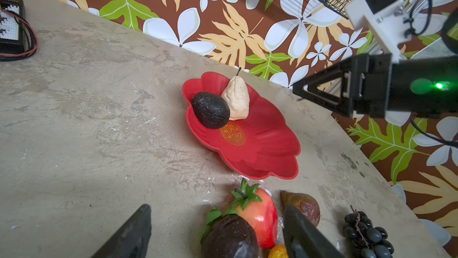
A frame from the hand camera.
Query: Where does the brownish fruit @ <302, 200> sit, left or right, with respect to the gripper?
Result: right
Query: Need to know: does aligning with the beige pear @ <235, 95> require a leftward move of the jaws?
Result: no
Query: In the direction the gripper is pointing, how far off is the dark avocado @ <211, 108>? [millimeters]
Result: 217mm
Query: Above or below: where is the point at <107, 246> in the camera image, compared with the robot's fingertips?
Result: below
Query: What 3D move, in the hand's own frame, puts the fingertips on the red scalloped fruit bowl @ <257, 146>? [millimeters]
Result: right by 90mm / down by 133mm / forward by 246mm
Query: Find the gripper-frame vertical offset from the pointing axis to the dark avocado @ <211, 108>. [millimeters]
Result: down by 36mm
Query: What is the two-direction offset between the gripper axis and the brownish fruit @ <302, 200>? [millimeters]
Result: right by 131mm / down by 137mm
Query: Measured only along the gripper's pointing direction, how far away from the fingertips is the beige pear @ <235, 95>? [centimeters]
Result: 26.7cm
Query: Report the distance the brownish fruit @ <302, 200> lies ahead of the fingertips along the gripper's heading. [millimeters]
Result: 120mm
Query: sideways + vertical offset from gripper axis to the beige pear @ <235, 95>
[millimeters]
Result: right by 39mm / down by 32mm
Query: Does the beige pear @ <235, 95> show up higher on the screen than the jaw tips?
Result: yes
